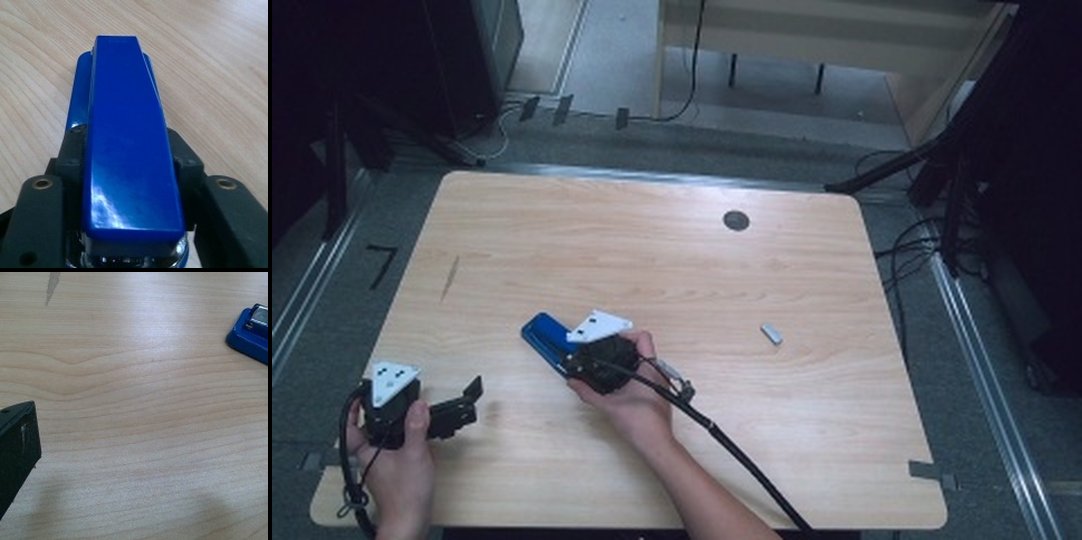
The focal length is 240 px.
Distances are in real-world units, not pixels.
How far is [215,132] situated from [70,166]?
0.101m

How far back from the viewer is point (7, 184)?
11.5 centimetres

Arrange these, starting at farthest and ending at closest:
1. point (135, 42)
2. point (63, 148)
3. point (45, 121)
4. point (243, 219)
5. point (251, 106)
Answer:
point (251, 106) > point (45, 121) > point (135, 42) > point (63, 148) > point (243, 219)

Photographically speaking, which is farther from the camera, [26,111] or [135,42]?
[26,111]

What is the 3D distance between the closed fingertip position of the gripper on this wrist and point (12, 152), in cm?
6.0

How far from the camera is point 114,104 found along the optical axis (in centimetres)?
7.7

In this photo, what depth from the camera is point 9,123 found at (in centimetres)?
13.5

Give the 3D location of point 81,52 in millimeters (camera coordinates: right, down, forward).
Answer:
(-39, -60, 175)

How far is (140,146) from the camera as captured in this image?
6.6 cm

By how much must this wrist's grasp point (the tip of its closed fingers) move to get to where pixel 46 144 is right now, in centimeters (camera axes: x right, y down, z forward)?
(-4.2, 0.0, 1.8)

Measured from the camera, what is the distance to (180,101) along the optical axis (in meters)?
0.158

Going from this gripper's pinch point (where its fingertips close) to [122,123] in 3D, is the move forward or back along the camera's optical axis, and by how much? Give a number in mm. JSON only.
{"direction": "back", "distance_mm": 41}

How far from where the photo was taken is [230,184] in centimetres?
7.4

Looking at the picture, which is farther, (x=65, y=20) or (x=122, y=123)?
(x=65, y=20)

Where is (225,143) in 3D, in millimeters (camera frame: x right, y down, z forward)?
(50, 5, 144)

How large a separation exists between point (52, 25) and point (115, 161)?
172 mm

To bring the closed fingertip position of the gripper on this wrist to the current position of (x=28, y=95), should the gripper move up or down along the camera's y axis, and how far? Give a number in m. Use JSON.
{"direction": "up", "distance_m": 0.031}

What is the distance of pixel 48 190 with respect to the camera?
0.064 m

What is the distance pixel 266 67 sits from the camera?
18.3 centimetres

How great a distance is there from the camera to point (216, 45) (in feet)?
0.632

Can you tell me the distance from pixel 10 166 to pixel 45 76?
68 millimetres

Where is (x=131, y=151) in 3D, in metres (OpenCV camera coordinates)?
(-0.001, 0.005, 0.065)

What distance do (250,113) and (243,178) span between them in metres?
0.046

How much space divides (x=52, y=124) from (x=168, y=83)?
0.080 m

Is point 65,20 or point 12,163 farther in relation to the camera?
point 65,20

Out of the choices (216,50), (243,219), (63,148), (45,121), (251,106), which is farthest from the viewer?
(216,50)

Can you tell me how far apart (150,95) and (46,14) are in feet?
0.549
